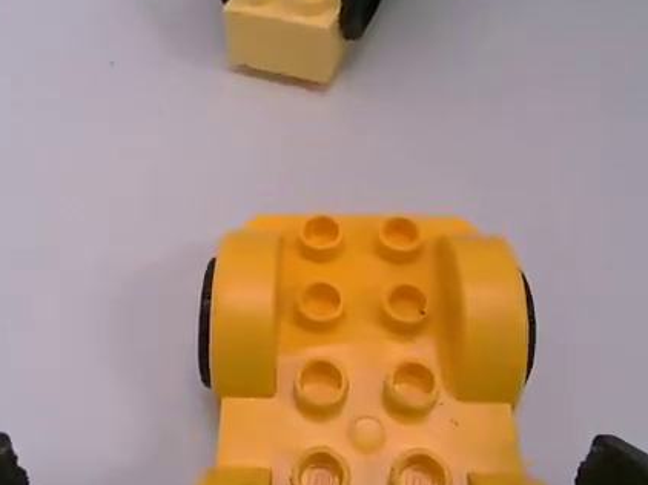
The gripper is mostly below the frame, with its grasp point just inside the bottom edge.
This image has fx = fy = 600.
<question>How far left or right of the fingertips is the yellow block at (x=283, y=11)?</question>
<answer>Around 0.4 cm left.</answer>
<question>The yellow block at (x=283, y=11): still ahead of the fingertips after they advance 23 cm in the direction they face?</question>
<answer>no</answer>
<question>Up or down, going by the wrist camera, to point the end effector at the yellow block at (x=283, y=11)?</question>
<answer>Up, in the camera frame.</answer>
